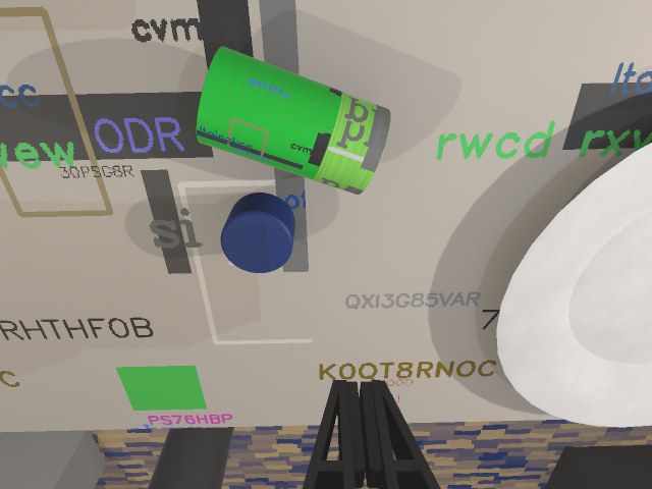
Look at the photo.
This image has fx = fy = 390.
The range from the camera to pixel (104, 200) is 17 centimetres.
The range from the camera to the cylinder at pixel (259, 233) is 16 centimetres.
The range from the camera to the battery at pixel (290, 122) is 12 centimetres.
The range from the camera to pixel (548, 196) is 17 centimetres.
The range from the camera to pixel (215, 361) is 22 centimetres.
